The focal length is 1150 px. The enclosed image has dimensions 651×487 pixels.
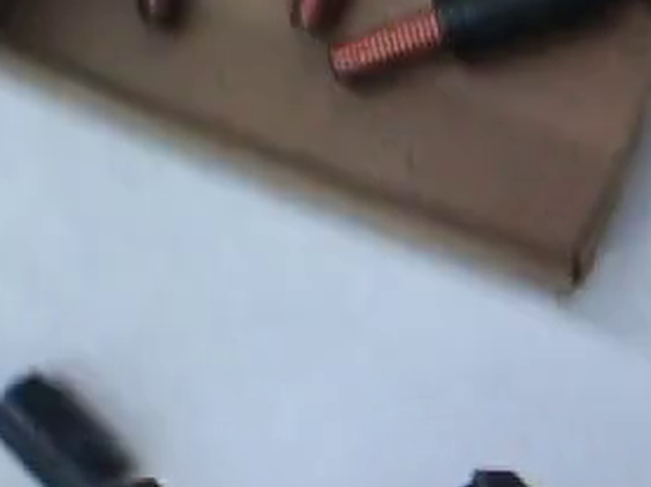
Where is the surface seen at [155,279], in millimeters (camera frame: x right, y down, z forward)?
(-41, 9, 279)

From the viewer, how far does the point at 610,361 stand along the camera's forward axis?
259 millimetres

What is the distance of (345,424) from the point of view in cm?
27.1

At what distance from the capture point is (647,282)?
25.7 cm

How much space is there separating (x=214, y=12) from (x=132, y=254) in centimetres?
6.2

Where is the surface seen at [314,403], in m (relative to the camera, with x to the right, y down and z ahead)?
(-0.002, 0.038, 0.272)

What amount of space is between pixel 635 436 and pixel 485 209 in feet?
0.20

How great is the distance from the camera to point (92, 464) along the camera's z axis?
27.0 centimetres

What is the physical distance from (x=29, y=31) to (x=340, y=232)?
93mm

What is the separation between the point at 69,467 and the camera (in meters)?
0.27

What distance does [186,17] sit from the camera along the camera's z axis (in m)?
0.28

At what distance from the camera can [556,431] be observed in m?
0.26

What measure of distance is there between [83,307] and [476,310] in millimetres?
96

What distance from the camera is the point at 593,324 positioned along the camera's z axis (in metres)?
0.26

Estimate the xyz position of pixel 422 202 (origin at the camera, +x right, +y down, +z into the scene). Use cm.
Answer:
(2.2, -0.9, 26.2)

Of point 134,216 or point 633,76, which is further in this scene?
point 134,216

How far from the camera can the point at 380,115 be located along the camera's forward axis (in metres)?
0.27

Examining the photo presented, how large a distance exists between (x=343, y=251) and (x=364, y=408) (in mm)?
37
